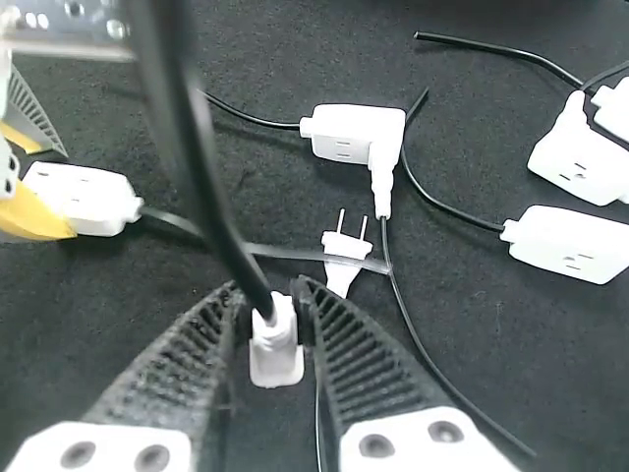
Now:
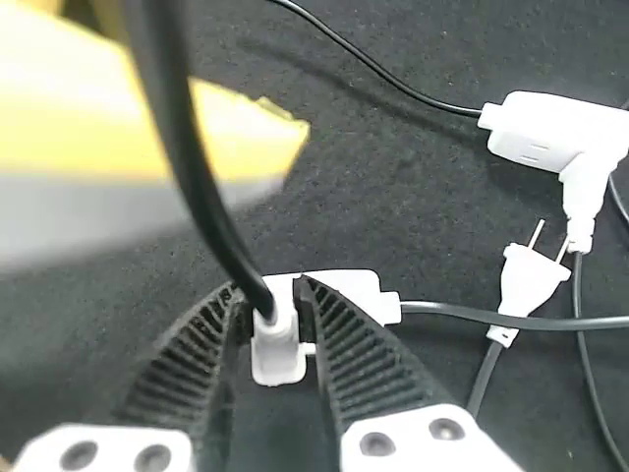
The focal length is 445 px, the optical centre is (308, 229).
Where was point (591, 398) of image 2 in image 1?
[411, 328]
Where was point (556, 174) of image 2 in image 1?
[366, 165]
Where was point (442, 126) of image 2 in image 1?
[276, 141]
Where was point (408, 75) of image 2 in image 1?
[245, 106]
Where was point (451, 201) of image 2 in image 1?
[288, 196]
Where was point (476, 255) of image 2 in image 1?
[311, 235]
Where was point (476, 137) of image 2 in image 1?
[303, 146]
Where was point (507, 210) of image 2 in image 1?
[333, 198]
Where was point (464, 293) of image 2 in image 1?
[305, 265]
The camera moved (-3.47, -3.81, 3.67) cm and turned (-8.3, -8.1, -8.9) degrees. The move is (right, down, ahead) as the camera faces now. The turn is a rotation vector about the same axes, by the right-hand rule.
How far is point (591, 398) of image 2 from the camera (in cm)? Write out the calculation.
Match in image 1: (411, 328)
Lens distortion: small
With the camera's turn undone = (411, 328) rotated by (8.3, 8.1, 8.9) degrees = (464, 285)
Shift in x = 464 - 591 = -127 px
Pixels from centre = 464 - 308 = 156 px
Depth = (focal length * move right - pixels from centre * move ahead) / shift = (445 * (-3.47) - 156 * 3.67) / (-127) = (-1544.15 - 572.52) / (-127) = -2116.67 / (-127) = 16.7 cm
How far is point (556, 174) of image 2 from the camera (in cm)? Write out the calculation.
Match in image 1: (366, 165)
Lens distortion: small
With the camera's turn undone = (366, 165) rotated by (8.3, 8.1, 8.9) degrees = (450, 110)
Shift in x = 450 - 556 = -106 px
Pixels from centre = 450 - 308 = 142 px
Depth = (focal length * move right - pixels from centre * move ahead) / shift = (445 * (-3.47) - 142 * 3.67) / (-106) = (-1544.15 - 521.14) / (-106) = -2065.29 / (-106) = 19.5 cm
